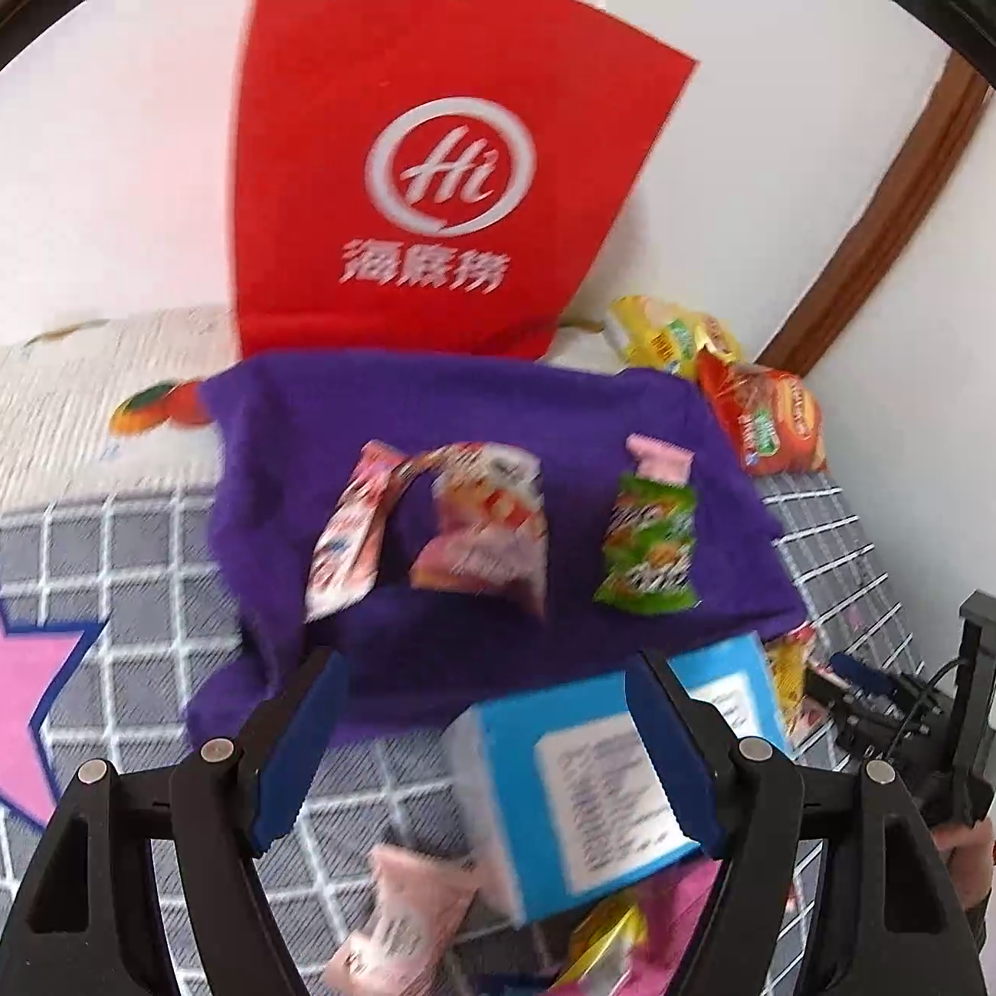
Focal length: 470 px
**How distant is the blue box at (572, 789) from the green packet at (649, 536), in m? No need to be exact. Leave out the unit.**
0.14

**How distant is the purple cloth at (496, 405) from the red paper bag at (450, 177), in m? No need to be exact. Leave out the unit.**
0.15

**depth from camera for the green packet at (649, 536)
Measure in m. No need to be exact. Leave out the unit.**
0.25

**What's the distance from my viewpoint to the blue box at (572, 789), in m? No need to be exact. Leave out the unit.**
0.15

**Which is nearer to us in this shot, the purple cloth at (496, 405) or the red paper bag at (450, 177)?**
red paper bag

